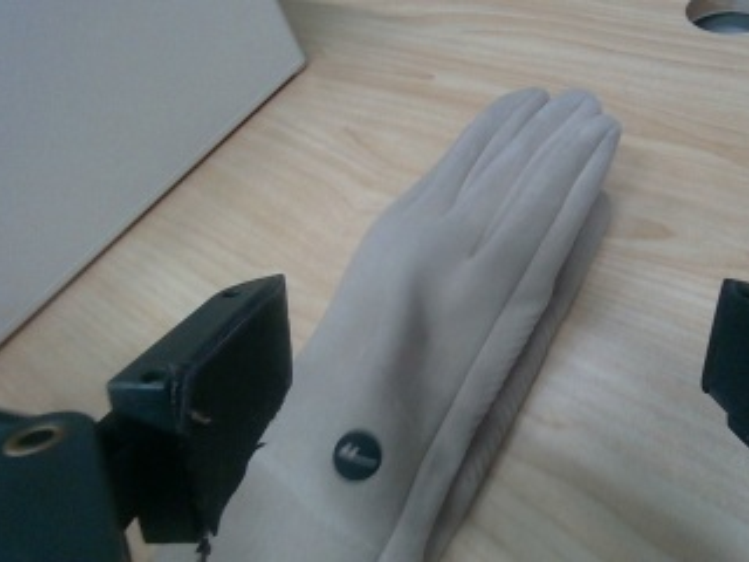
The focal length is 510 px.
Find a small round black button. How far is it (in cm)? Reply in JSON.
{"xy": [354, 457], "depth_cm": 16.2}
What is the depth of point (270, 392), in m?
0.089
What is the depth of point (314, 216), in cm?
26.4
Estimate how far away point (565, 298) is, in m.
0.201
